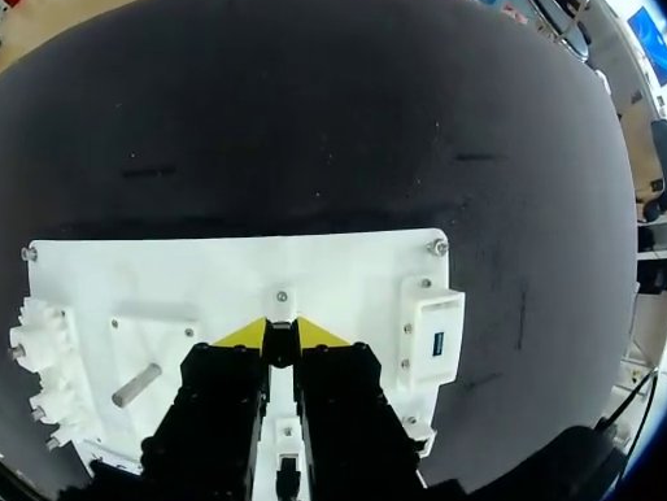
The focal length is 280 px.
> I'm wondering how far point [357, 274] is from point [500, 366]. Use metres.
0.145
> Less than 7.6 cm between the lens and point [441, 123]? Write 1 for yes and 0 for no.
0
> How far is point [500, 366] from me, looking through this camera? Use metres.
0.170
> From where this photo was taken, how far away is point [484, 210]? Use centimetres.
16.3
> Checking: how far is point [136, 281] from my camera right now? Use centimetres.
12.6
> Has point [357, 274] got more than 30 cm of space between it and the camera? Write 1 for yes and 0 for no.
0
